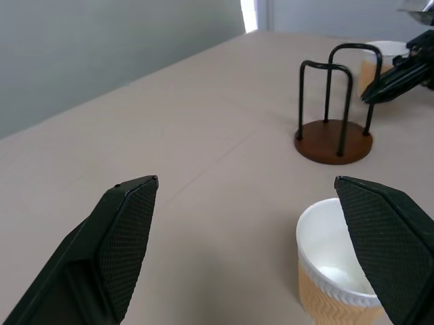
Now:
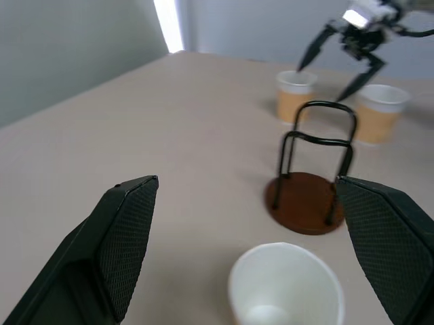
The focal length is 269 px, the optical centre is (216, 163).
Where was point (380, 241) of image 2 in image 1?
on the gripper
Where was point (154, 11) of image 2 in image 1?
out of view
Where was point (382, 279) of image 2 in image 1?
on the gripper
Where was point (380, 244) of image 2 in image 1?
on the gripper
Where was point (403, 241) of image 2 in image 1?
on the gripper
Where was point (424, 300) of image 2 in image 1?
on the gripper
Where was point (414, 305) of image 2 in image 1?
on the gripper
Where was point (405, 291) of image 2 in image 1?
on the gripper
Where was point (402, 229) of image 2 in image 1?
on the gripper
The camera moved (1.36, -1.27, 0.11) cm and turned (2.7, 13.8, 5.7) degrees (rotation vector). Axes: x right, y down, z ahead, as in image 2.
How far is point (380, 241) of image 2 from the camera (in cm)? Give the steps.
In image 1: it moves with the camera, so can't triangulate
Depth by eye ~ 7.5 cm
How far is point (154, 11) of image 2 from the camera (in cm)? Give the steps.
In image 1: out of view, so can't triangulate
Depth by eye ~ 88.8 cm
